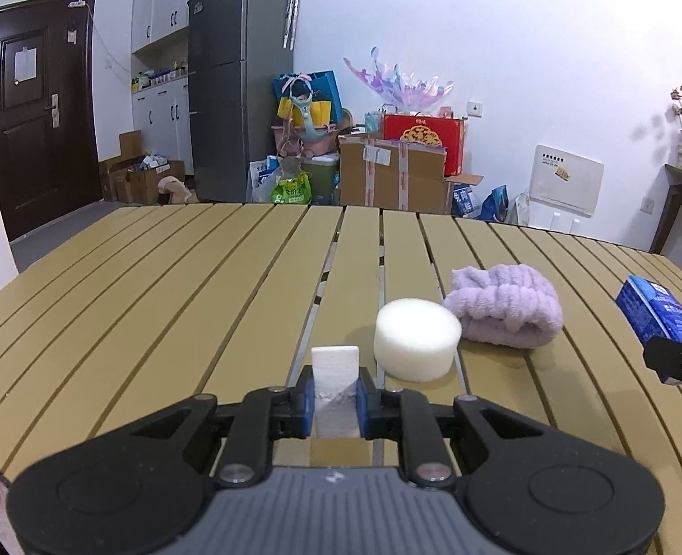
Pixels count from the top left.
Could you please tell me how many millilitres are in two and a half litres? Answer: 2,500 millilitres
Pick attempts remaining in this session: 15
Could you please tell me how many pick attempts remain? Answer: 15 pick attempts
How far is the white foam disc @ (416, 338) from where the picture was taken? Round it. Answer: Approximately 0.21 metres
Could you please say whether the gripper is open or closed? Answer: Closed around a white block
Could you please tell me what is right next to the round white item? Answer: A fluffy lilac cloth item
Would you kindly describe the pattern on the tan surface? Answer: It has long parallel slats separated by narrow dark lines.
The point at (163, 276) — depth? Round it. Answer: Approximately 0.34 metres
